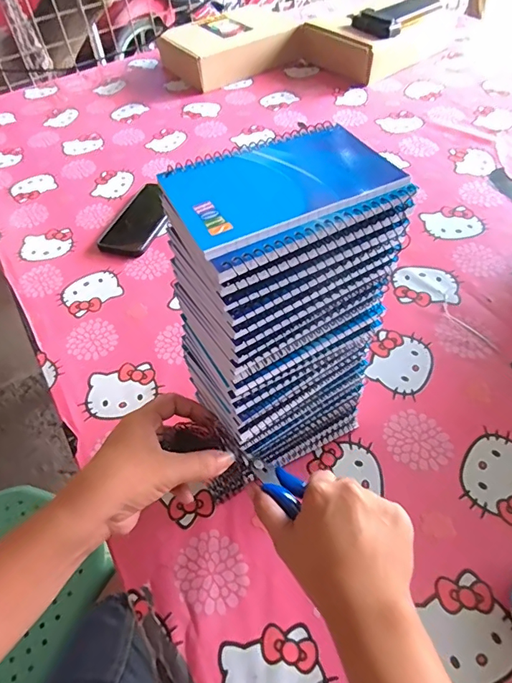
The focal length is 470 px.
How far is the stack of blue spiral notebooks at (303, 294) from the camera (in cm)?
38.4
